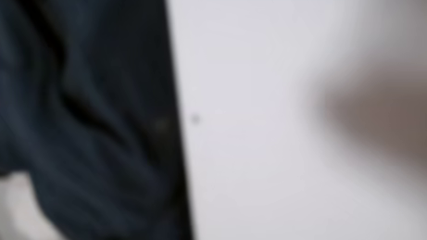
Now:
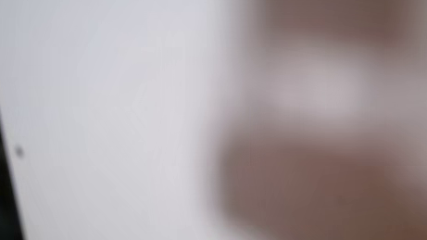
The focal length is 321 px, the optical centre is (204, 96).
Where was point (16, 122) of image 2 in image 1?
[196, 91]
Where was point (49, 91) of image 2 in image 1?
[234, 59]
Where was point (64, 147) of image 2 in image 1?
[243, 108]
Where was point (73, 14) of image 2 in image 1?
out of view
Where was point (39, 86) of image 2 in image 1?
[224, 57]
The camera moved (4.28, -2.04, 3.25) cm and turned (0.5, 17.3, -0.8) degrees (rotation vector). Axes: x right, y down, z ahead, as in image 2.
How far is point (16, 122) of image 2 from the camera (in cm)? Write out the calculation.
Same point in image 1: (196, 91)
Lens distortion: small
Without the rotation = (196, 91) rotated by (-0.5, -17.3, 0.8) degrees = (95, 93)
Parallax in x = 95 - 16 = 79 px
Pixels from centre = 95 - 204 = -109 px
Depth = (focal length * move right - pixels from centre * move ahead) / parallax = (321 * 4.28 - (-109) * 3.25) / 79 = (1373.88 - (-354.25)) / 79 = 1728.13 / 79 = 21.9 cm
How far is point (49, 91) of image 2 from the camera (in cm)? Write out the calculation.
Same point in image 1: (234, 59)
Lens distortion: small
Without the rotation = (234, 59) rotated by (-0.5, -17.3, 0.8) degrees = (137, 61)
Parallax in x = 137 - 49 = 88 px
Pixels from centre = 137 - 204 = -67 px
Depth = (focal length * move right - pixels from centre * move ahead) / parallax = (321 * 4.28 - (-67) * 3.25) / 88 = (1373.88 - (-217.75)) / 88 = 1591.63 / 88 = 18.1 cm
